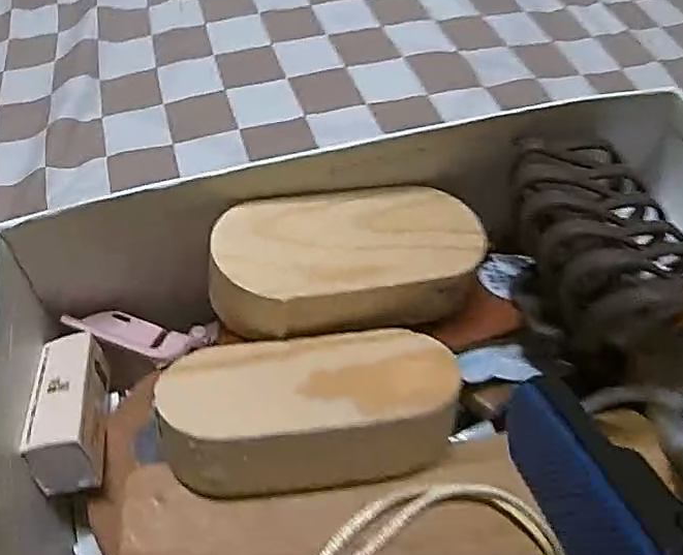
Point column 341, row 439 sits 0.17 m from the camera.
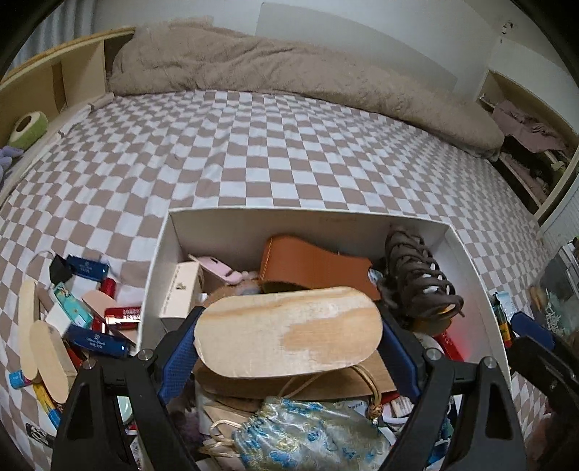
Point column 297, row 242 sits 0.18 m from the camera.
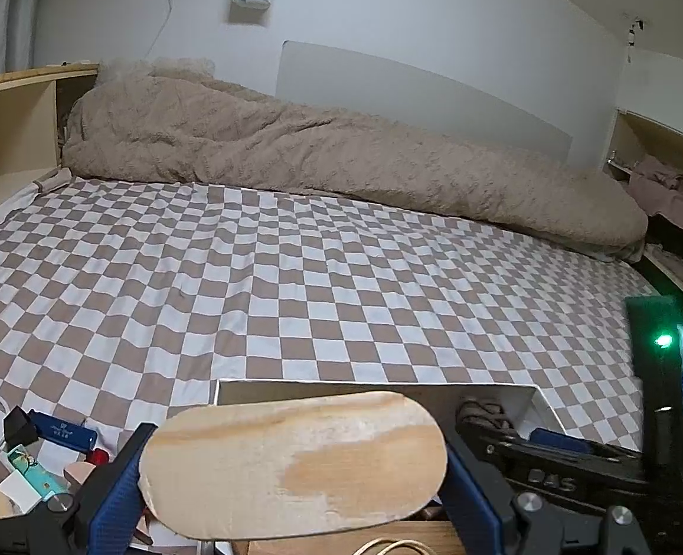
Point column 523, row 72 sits 1.08 m from the camera.
